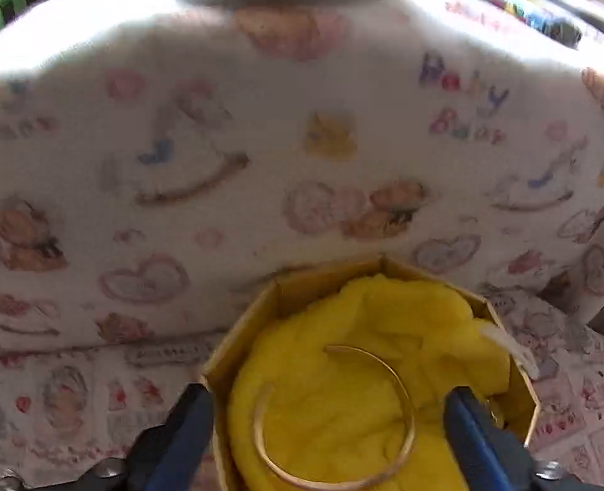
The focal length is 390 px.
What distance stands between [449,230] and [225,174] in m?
0.096

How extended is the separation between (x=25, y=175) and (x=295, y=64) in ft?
0.271

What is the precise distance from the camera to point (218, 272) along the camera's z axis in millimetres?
147

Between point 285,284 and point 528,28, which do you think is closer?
point 528,28

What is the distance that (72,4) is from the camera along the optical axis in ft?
0.340

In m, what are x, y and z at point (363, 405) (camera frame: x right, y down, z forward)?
(0.024, 0.064, 0.145)

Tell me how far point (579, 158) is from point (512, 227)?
47 mm

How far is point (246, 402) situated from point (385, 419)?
5.6 cm

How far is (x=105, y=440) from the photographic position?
0.143 m

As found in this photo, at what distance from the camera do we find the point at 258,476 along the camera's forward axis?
11.7cm

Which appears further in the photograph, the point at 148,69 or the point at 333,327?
the point at 333,327

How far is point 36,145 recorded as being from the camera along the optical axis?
87mm

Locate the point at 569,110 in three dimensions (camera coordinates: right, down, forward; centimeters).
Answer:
(8.8, -4.8, 10.2)

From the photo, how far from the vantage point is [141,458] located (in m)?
0.068

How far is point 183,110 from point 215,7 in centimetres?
2.9

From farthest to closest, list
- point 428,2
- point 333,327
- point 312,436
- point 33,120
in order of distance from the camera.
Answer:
point 333,327 → point 312,436 → point 428,2 → point 33,120

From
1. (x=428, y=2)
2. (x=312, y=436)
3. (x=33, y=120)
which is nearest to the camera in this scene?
(x=33, y=120)

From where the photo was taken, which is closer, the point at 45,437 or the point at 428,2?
the point at 428,2

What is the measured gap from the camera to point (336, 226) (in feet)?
0.465

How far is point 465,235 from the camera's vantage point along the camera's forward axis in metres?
0.160

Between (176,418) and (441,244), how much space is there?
0.129m

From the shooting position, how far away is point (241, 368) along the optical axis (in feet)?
0.479

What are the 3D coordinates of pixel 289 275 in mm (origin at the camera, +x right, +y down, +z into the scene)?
(-5, 12, 156)
